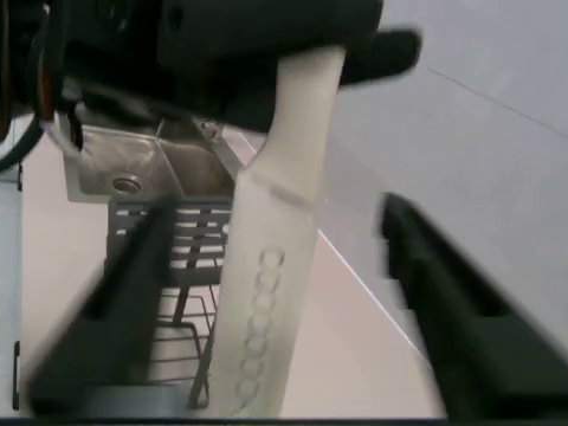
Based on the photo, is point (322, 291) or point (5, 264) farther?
point (5, 264)

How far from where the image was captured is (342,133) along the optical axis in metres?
0.867

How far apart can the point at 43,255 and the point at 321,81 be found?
0.494 metres

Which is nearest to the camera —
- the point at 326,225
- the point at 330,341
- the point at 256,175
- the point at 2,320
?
the point at 256,175

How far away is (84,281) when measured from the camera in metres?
0.461

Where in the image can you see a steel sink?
[134, 178]

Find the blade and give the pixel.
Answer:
(275, 295)

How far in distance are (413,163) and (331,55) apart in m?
0.654

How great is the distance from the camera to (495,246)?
1.942 feet

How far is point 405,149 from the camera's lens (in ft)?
2.380

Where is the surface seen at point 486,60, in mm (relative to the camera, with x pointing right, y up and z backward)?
(306, 230, -603)

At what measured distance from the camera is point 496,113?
59.1cm

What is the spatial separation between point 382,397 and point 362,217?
1.280 ft

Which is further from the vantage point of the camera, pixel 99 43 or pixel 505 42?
pixel 505 42

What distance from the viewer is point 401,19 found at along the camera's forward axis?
73.1 centimetres

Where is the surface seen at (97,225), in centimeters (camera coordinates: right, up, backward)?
(-27.1, -1.8, -54.1)

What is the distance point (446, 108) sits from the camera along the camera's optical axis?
2.157 feet

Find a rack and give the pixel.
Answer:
(179, 256)

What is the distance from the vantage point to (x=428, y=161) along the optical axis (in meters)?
0.686

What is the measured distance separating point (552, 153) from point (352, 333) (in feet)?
1.179
